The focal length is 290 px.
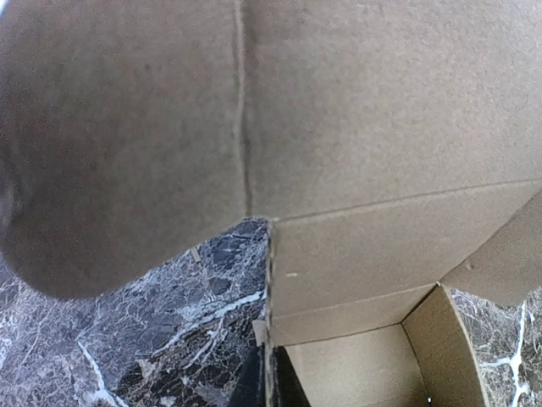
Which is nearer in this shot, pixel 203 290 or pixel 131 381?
pixel 131 381

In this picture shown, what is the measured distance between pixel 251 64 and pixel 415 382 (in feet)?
0.665

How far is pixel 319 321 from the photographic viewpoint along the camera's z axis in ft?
0.457

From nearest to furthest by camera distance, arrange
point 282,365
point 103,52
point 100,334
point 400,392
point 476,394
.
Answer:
point 103,52
point 282,365
point 476,394
point 400,392
point 100,334

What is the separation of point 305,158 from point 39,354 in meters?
0.254

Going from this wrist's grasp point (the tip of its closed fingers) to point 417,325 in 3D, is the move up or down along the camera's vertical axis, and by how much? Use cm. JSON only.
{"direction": "down", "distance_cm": 2.3}

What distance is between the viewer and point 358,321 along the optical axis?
150mm

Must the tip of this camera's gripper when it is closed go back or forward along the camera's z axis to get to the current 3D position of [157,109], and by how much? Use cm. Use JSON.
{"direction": "back", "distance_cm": 5.3}

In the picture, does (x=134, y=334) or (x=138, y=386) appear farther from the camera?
(x=134, y=334)

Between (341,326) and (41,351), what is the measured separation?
0.753 feet

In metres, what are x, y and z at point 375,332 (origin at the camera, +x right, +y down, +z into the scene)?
(0.077, 0.088, 0.176)

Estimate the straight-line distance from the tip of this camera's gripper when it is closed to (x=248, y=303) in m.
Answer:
0.120

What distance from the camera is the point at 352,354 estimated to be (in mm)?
169

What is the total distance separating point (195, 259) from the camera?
233mm

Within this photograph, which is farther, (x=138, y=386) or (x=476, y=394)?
(x=138, y=386)

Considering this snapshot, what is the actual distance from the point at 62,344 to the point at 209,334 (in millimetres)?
123

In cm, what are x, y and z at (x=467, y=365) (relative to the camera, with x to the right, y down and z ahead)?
(11.1, 8.7, 11.4)

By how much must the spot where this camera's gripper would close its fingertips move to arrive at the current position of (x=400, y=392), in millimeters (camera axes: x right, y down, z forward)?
(87, 68, 56)

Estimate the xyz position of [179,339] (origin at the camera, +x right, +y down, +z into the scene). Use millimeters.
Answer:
(-61, 97, 188)

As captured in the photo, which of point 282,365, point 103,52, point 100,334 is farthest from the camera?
point 100,334

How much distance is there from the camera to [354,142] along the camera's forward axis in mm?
47

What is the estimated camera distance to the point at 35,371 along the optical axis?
0.501 ft

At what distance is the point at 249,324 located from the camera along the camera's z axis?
0.650 ft

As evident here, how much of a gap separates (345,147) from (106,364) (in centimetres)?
21.7

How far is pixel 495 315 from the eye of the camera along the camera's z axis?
0.631 feet

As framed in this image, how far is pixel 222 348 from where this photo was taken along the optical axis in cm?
18.5

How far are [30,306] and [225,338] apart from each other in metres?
0.181
